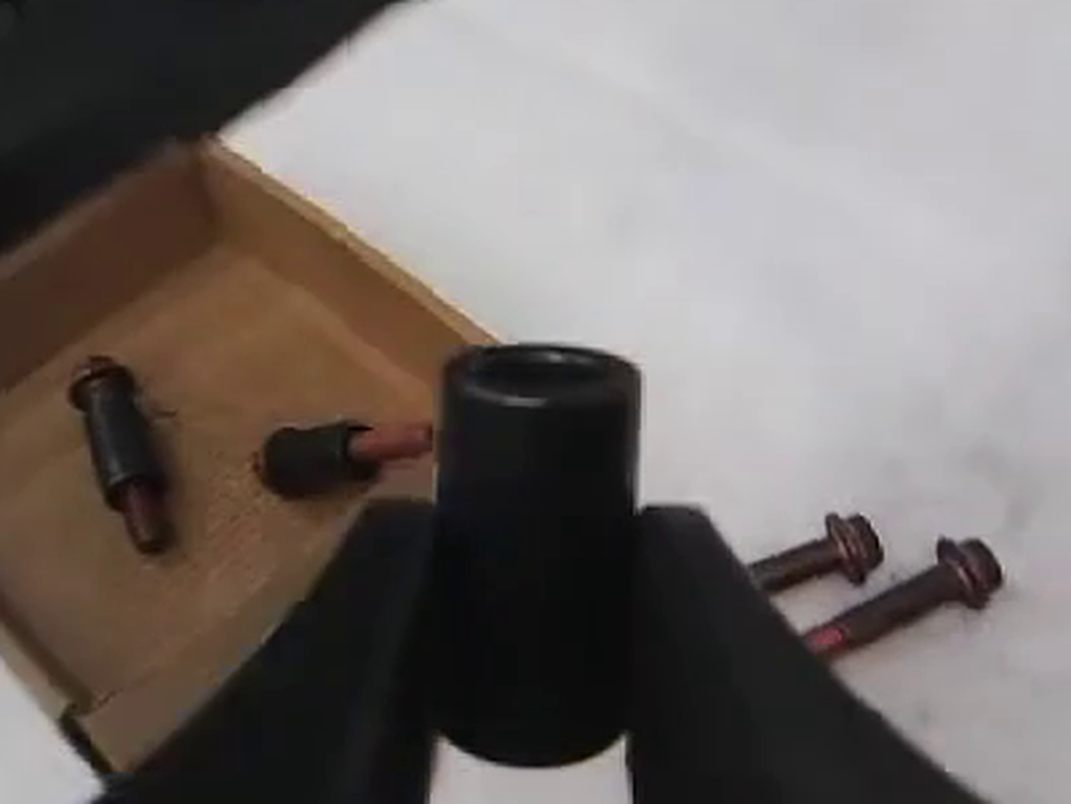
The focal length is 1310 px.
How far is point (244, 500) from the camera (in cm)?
40.7
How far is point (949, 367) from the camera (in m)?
0.416
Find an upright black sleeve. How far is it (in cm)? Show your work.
Position in the image: (538, 447)
Endpoints: (518, 766), (544, 344)
Apparent span = sqrt((544 - 518)^2 + (766 - 344)^2) = 423 px
Physical span ≈ 3.6 cm
Depth = focal length * physical span / apparent span = 1310 * 3.6 / 423 = 11.1 cm
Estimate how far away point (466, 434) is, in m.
0.113
